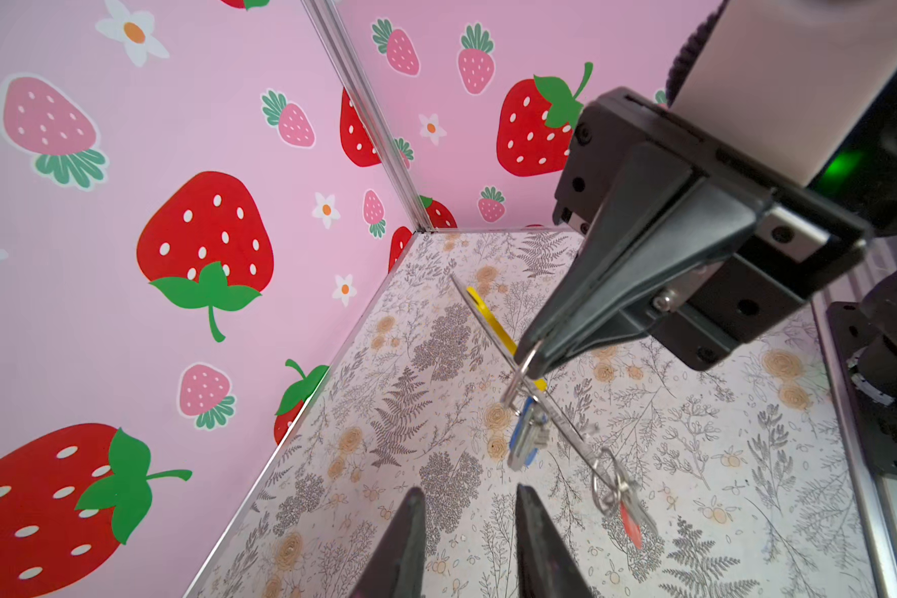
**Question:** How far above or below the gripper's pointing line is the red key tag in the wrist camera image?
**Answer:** 26.2cm down in the tool frame.

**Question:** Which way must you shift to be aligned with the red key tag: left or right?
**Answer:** From what I can see, right.

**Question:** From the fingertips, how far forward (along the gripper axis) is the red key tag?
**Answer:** Looks like 14.9cm.

